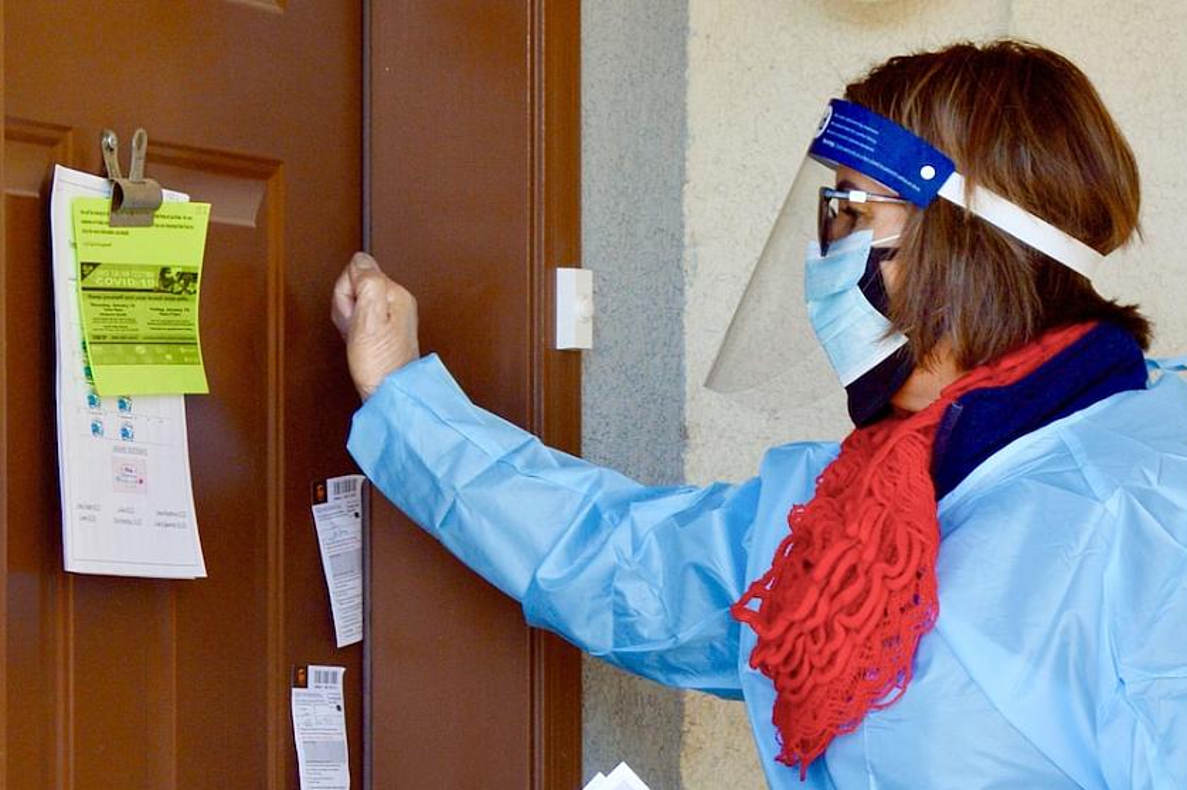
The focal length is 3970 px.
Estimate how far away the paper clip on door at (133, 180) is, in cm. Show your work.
Edge pixels: (133, 131), (146, 227)
True span ≈ 7.3 cm
Span in the image = √((146 − 133)² + (227 − 131)²) = 97 px
Depth = focal length × true span / span in the image = 3970 × 7.3 / 97 = 298.8 cm
